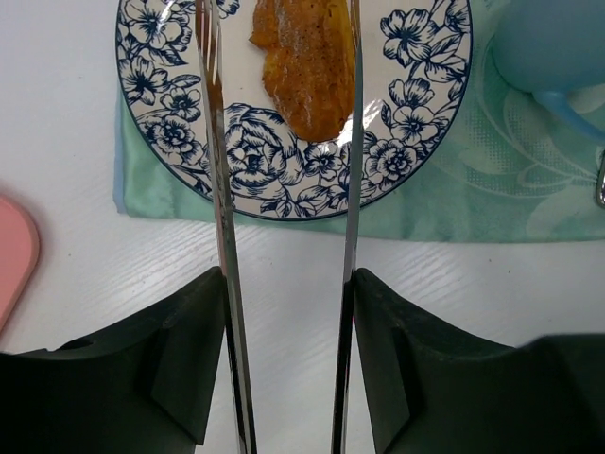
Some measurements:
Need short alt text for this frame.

A two-fingered gripper reaches over a blue-and-white floral plate holding an orange-brown item, on a green cloth.

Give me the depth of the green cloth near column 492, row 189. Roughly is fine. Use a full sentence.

The camera sees the green cloth near column 492, row 189 at a depth of 247 millimetres.

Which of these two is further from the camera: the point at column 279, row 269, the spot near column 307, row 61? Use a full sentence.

Of the point at column 279, row 269 and the spot near column 307, row 61, the one farther from the camera is the point at column 279, row 269.

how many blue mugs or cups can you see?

There is one, partly in view at the upper right.

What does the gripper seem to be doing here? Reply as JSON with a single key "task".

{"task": "picking up or placing the orange-brown item on the patterned plate"}

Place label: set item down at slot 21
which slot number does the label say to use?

The label says slot 21.

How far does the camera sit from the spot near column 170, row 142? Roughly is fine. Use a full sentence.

The depth of the spot near column 170, row 142 is 233 millimetres.

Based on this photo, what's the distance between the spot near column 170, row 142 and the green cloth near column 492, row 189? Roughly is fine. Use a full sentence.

The estimated distance from the green cloth near column 492, row 189 to the spot near column 170, row 142 is 213 millimetres.

